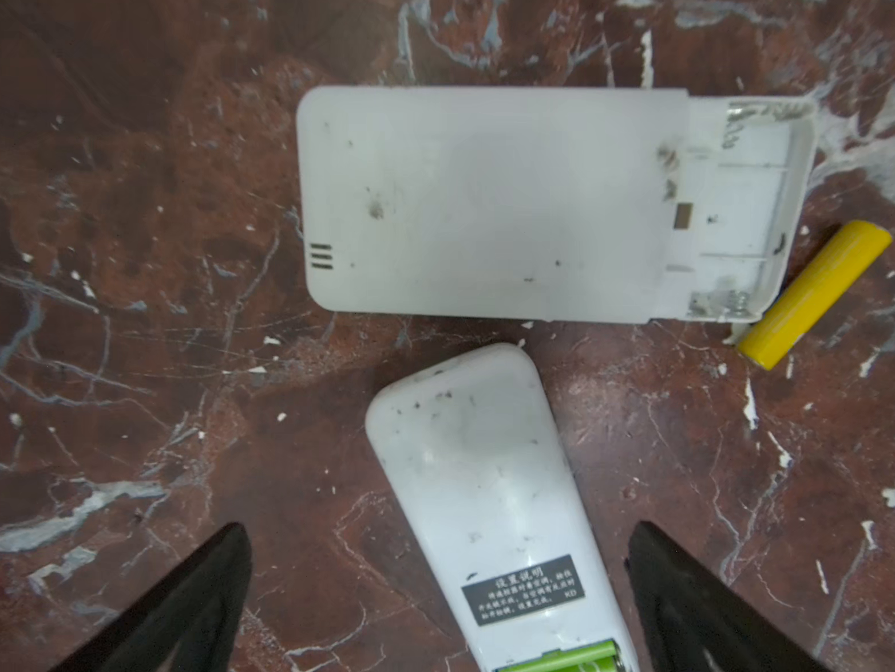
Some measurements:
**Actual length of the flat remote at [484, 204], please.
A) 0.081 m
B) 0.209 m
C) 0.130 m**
C

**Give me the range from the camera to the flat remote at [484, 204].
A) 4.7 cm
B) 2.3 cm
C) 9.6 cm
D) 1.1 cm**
C

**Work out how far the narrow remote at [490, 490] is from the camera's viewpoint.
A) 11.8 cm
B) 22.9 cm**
A

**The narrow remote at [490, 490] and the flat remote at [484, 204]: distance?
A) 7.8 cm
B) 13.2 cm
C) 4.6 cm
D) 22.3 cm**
A

